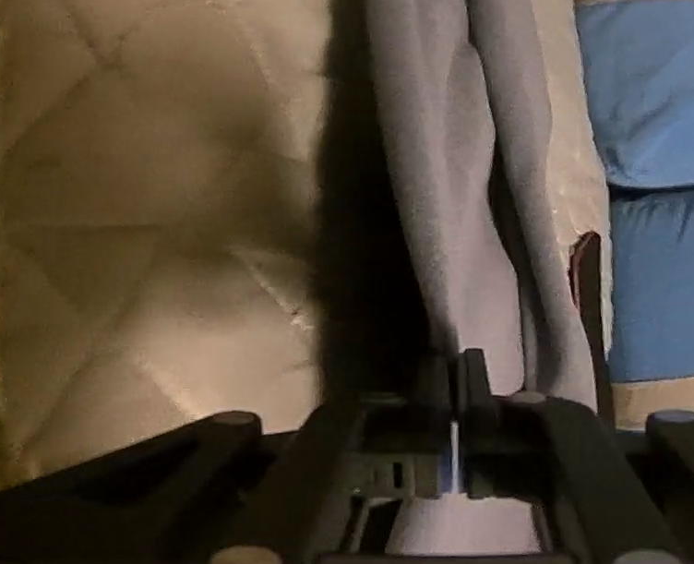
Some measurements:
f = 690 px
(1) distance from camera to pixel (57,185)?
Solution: Maybe 14.0 centimeters.
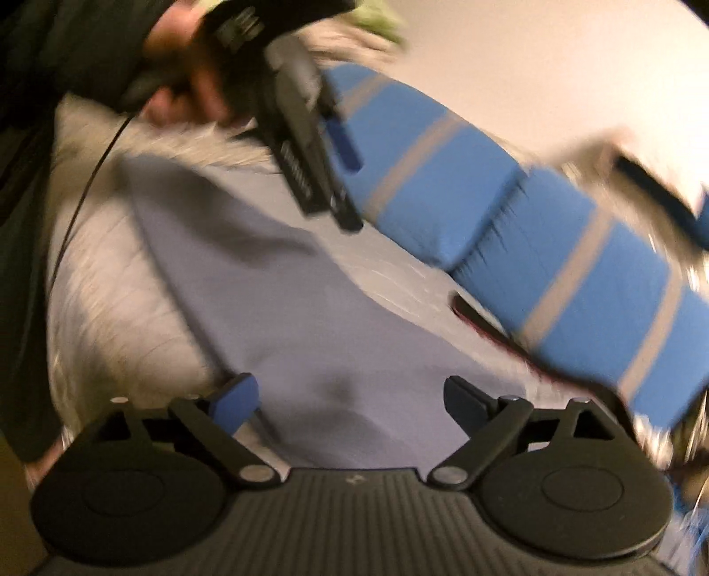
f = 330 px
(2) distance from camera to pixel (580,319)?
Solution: Maybe 48.3 centimeters.
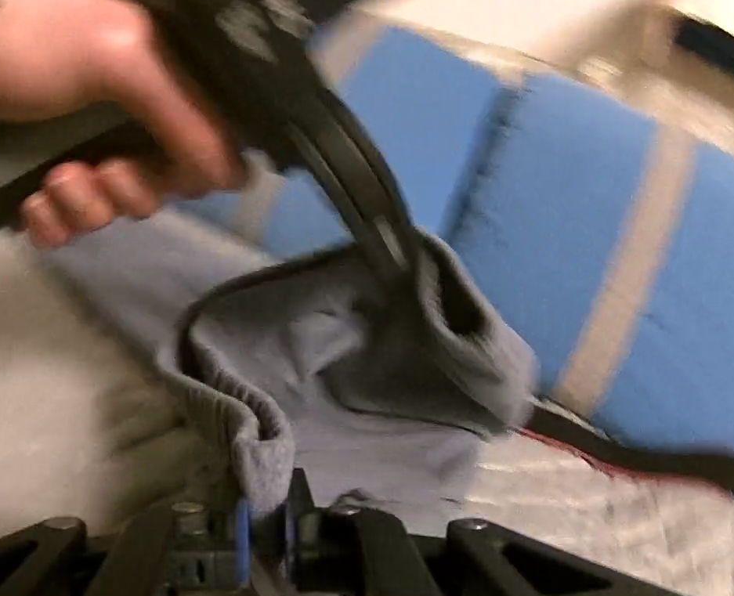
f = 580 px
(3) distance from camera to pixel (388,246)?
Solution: Maybe 16.1 centimeters.
